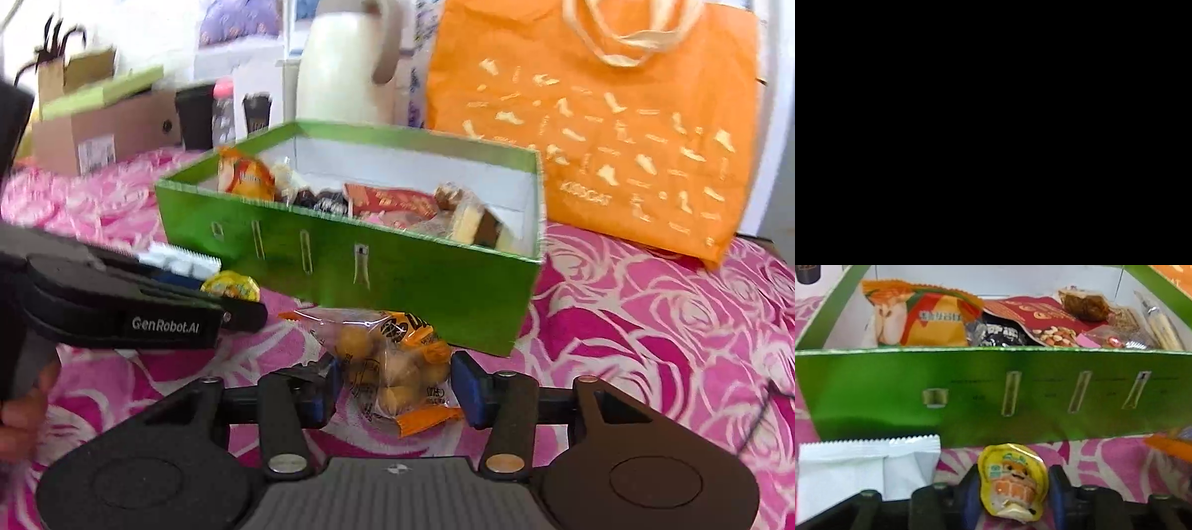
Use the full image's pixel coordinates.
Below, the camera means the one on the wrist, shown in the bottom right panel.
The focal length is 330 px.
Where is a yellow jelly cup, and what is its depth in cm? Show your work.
Position in the image: (1012, 484)
Edges: (1010, 444), (1016, 521)
Apparent span = √((1016 − 1010)² + (521 − 444)²) = 77 px
Real span ≈ 3.5 cm
Distance = focal length × real span / apparent span = 330 × 3.5 / 77 = 15.0 cm
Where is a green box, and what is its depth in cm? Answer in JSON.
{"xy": [1018, 389], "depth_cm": 16.3}
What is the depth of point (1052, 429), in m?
0.19
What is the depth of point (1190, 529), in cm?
7.6
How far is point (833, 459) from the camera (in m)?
0.13
